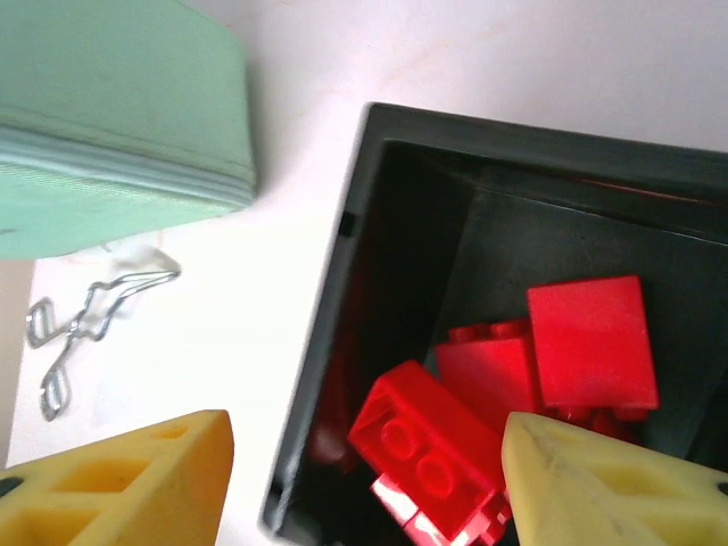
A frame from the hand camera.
<question>Estimate depth: the black bin @ <342, 342>. Roughly is fine. Tell me briefly.</question>
<answer>Approximately 139 millimeters.</answer>
<question>Compare the depth of point <287, 35> and point <637, 241>; which is closer to the camera? Answer in a sentence.</question>
<answer>The nearer one is point <637, 241>.</answer>
<question>Estimate the distance from the camera to the red brick @ <438, 456>. Roughly is fine. Tell me briefly.</question>
<answer>Depth: 139 millimeters.</answer>
